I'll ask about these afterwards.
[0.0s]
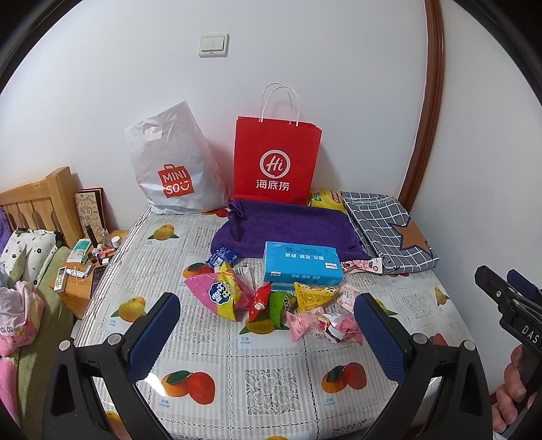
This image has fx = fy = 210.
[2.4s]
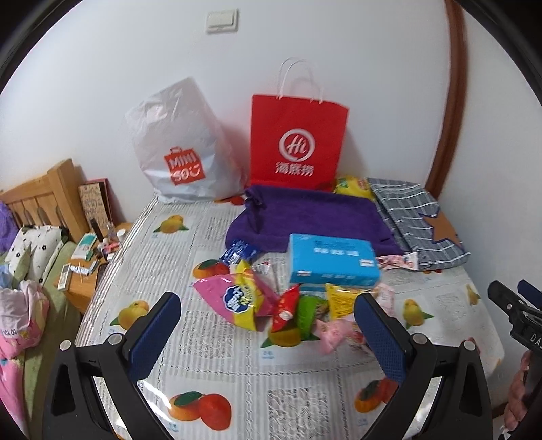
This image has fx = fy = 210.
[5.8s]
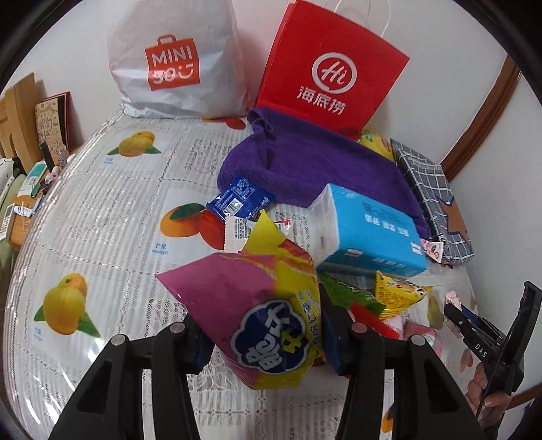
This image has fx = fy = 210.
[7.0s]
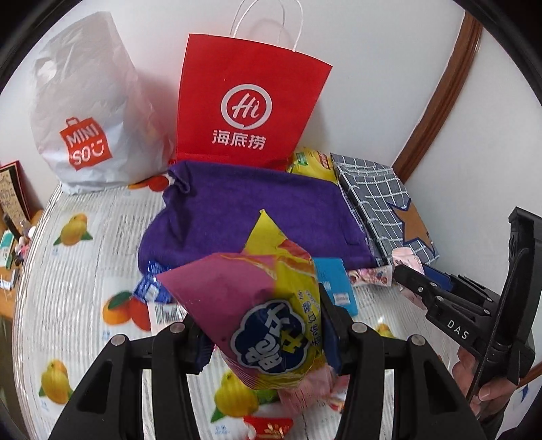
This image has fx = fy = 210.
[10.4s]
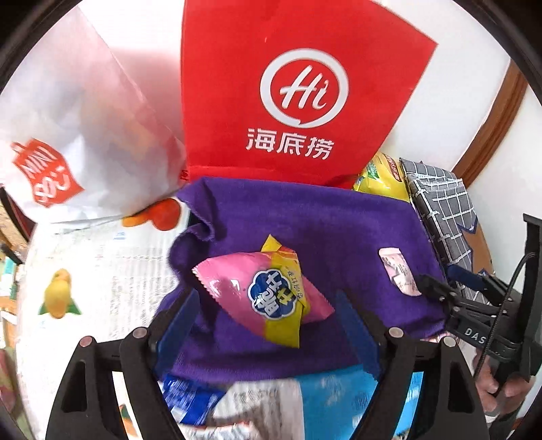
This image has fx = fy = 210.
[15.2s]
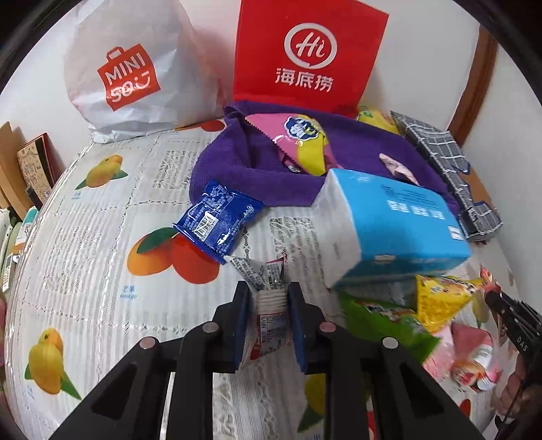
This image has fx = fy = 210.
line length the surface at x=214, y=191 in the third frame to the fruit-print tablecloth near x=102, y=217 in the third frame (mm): 141
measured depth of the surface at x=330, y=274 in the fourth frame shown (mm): 254
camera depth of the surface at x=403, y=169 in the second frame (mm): 617
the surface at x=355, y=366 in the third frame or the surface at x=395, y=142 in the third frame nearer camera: surface at x=355, y=366 in the third frame
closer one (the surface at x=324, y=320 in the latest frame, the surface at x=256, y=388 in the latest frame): surface at x=324, y=320 in the latest frame
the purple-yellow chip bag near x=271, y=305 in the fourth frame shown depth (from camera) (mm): 81
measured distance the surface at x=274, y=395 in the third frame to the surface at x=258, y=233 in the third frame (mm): 139
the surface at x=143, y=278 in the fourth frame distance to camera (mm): 219
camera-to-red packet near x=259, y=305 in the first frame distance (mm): 320
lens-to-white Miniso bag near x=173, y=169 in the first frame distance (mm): 489
